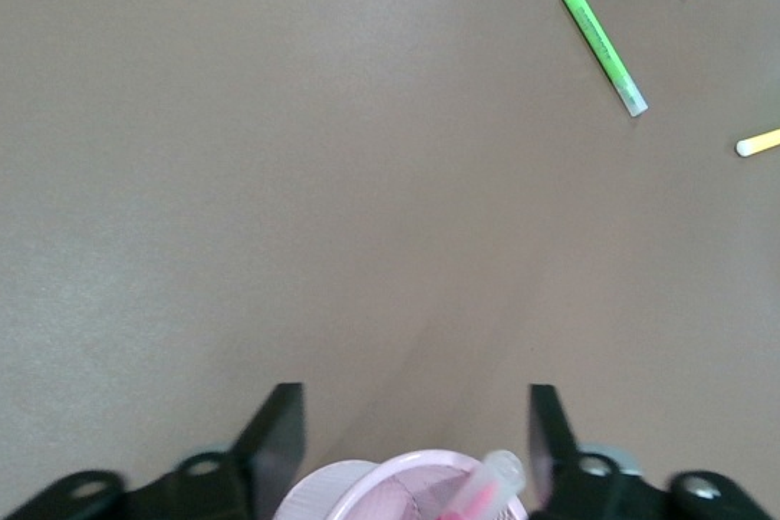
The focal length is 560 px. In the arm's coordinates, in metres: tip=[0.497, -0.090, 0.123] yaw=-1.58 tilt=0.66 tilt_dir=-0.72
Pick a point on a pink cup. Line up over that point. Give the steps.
Pink cup: pixel (345, 502)
Where the gripper would land: (313, 419)
Error right in the image ≈ -0.010 m (measured in the arm's xy plane; from this camera angle, the point appears right of the landing spot)
Error up in the image ≈ -0.027 m
Image right, in the arm's axes = (cos(yaw), sin(yaw)) = (cos(-1.58), sin(-1.58)) = (-0.009, -1.000)
Image up, in the arm's axes = (-sin(yaw), cos(yaw)) = (1.000, -0.009)
Move = error right × image right + error up × image up = -0.010 × (-0.009, -1.000) + (-0.027) × (1.000, -0.009) = (-0.027, 0.010) m
New position = tip + move = (0.497, -0.090) + (-0.027, 0.010) = (0.470, -0.080) m
Distance to move = √((-0.027)² + 0.010²) = 0.029 m
Lined up before the move (within 0.02 m)? 0.029 ≥ 0.02, so no
